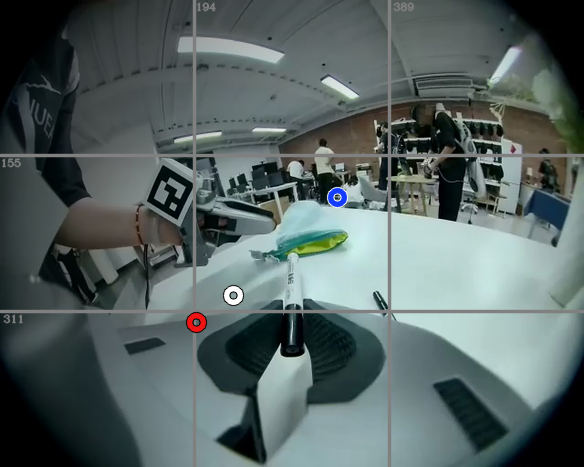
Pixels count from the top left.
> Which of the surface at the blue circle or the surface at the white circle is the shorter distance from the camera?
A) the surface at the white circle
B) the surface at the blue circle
A
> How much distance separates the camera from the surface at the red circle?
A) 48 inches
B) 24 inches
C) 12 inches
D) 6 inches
D
